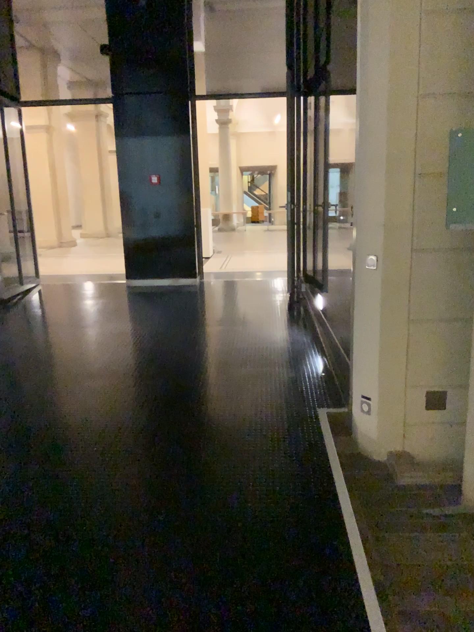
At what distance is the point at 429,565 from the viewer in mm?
2254

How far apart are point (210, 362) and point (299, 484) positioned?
182 centimetres

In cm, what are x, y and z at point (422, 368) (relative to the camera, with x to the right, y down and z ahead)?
(107, 31, 308)

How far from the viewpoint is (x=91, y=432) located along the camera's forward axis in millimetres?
3283

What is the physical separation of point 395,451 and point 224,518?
1.24 m

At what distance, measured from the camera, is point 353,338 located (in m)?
3.32

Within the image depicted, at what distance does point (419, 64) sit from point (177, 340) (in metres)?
3.08

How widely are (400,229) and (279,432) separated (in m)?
1.39

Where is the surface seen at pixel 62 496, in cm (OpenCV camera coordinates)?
(-88, 91, 263)

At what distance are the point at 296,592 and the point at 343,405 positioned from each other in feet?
5.60

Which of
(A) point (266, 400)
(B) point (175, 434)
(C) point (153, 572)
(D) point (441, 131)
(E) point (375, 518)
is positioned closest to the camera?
(C) point (153, 572)

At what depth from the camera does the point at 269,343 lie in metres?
4.77

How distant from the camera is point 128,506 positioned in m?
2.56

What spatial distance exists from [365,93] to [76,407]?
2.68 metres

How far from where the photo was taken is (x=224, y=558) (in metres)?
2.19

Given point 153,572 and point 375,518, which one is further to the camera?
point 375,518

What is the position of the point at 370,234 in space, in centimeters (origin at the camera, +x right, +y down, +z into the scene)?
(76, -46, 303)

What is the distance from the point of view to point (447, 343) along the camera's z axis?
9.97 feet

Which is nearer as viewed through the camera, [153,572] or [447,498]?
[153,572]

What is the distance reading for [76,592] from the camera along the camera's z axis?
6.68 feet

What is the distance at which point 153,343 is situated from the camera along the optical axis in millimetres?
4887

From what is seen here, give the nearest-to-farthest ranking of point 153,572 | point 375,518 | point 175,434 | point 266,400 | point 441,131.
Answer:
point 153,572
point 375,518
point 441,131
point 175,434
point 266,400

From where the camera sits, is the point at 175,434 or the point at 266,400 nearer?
the point at 175,434
